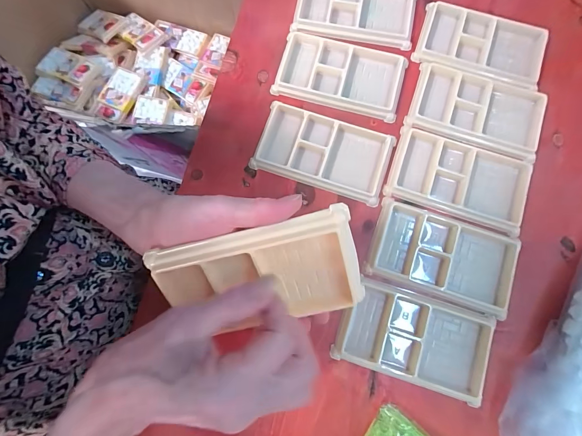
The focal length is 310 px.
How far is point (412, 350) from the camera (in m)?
0.281
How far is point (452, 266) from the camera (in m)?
0.296
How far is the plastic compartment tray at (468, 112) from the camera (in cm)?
33.4
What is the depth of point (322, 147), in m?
0.317
